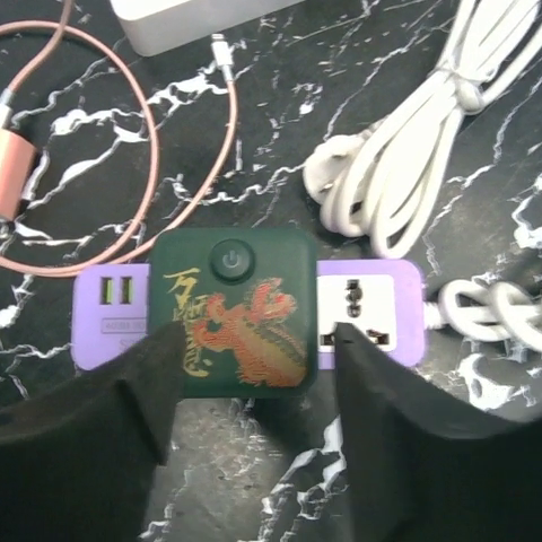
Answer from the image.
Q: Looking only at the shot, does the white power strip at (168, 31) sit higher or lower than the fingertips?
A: Higher.
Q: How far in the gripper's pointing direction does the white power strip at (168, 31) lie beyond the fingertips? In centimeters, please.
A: 18.5 cm.
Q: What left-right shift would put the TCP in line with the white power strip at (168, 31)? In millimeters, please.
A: 49 mm left.
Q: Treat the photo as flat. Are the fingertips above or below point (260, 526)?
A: Above.
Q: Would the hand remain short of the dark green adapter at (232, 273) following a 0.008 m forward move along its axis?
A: Yes.
